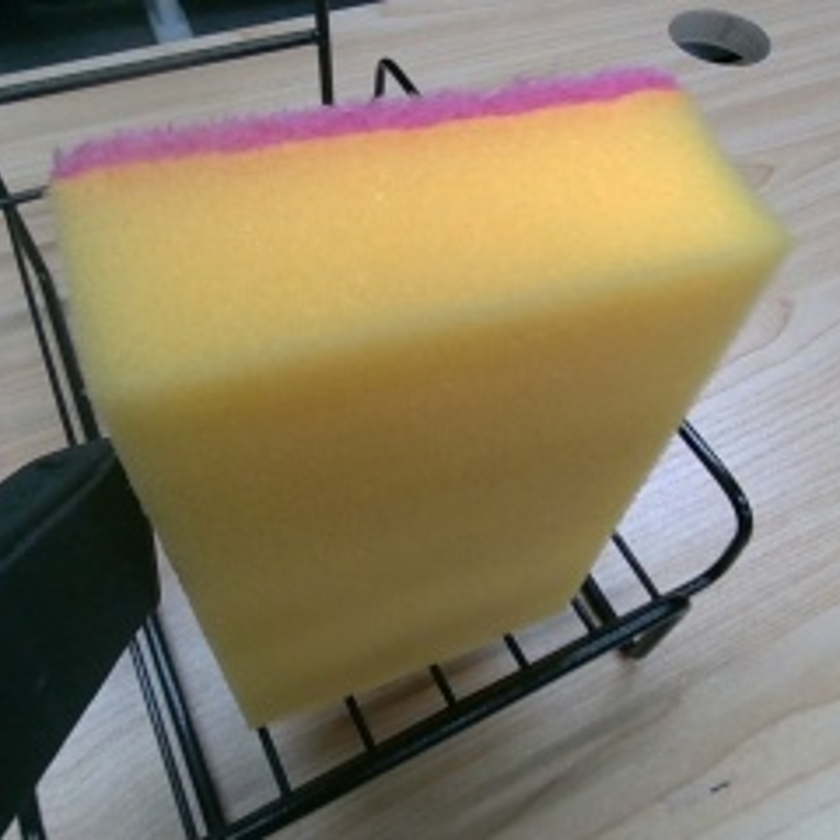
- How much is the width of the sponge @ (411, 292) in cm? No need to be exact.
= 7
- distance from camera to the sponge @ (411, 292) in cm? No need to be exact.
= 7
- Estimate the camera's range to the rack @ (614, 635). Give it in cm. No need to be exact.
= 15
